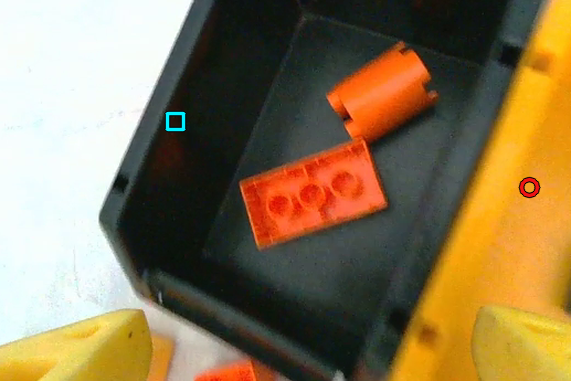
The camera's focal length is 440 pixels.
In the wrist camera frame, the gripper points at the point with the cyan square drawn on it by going up.
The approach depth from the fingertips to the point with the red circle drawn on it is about 10.3 cm.
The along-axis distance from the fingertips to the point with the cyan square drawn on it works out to 9.6 cm.
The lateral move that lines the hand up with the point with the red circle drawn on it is 10.0 cm to the right.
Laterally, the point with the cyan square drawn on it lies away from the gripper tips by 5.3 cm to the left.
